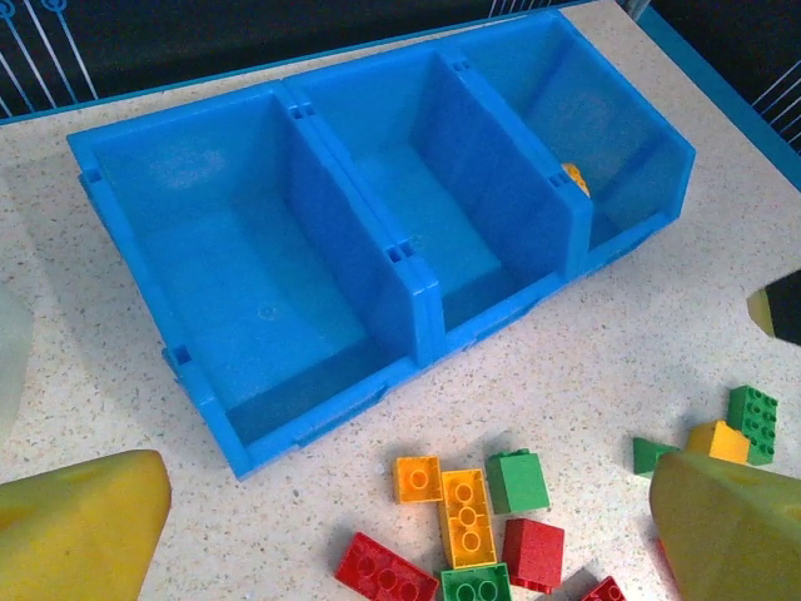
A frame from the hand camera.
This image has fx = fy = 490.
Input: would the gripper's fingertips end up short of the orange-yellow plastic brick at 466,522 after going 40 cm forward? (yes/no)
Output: No
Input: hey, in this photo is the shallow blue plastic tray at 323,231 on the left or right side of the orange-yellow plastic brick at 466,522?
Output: left
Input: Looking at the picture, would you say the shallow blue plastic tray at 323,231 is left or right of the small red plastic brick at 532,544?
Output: left
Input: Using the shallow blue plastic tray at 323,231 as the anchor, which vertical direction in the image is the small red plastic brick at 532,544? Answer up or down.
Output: down
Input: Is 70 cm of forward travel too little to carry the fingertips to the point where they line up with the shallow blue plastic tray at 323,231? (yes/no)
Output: No
